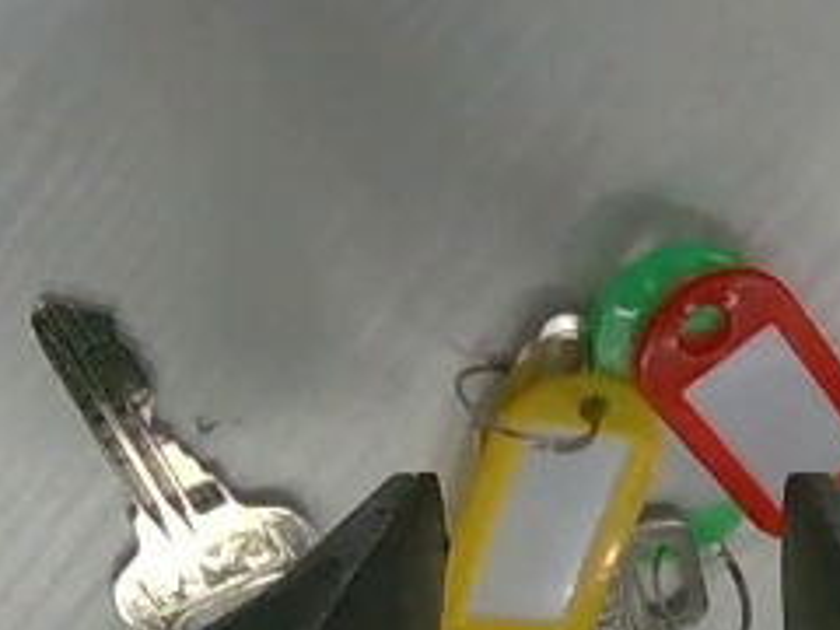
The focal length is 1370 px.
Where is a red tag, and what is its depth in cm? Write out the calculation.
Pixel: (740, 376)
Edges: (695, 451), (832, 348)
Span in the image = sqrt((832 - 695)^2 + (451 - 348)^2) = 171 px
Real span ≈ 2.2 cm
Distance from the camera = focal length * real span / span in the image = 1370 * 2.2 / 171 = 17.6 cm
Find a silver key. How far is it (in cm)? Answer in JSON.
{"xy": [211, 551], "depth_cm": 16.2}
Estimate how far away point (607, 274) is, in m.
0.17
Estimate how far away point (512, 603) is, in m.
0.18
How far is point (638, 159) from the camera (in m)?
0.16
